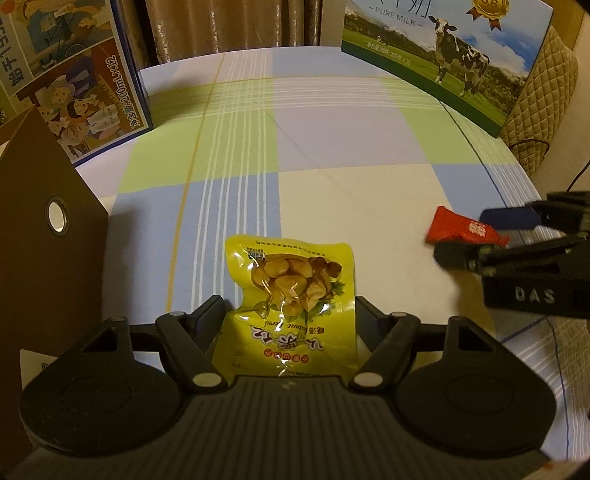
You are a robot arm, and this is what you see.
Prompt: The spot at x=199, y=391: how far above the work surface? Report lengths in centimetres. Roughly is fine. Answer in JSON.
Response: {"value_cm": 10}

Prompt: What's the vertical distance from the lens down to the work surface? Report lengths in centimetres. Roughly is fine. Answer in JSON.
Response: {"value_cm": 16}

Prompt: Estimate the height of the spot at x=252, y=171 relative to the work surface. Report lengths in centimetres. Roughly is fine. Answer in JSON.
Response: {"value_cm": 0}

